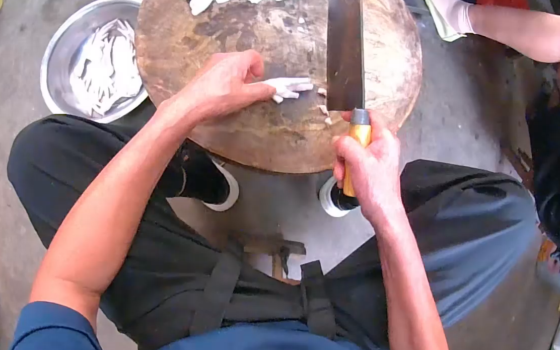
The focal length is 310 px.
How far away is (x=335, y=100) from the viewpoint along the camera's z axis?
15.41 inches

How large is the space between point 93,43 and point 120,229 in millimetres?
673

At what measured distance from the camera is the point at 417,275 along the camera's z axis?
30.3 centimetres

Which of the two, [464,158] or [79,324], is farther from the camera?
[464,158]

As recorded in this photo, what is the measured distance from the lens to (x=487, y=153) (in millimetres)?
865

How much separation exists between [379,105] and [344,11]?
16.4cm

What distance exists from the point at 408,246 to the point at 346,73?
0.21 m

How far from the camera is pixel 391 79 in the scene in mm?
462

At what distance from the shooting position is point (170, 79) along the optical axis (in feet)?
1.32

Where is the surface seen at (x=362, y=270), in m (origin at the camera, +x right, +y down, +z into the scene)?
(0.125, 0.136, 0.430)

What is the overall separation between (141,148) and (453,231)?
1.208 ft

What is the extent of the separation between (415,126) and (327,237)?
1.359 ft

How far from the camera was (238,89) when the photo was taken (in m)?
0.34

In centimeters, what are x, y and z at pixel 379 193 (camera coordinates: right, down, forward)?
(10.4, 1.7, 31.2)

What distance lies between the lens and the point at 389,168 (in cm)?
31.5

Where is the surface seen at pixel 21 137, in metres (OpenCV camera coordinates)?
(-0.278, -0.053, 0.251)

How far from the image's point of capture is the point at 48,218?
0.25 m

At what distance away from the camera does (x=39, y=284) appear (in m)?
0.20

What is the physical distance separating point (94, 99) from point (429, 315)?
841 millimetres

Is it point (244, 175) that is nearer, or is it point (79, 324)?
point (79, 324)
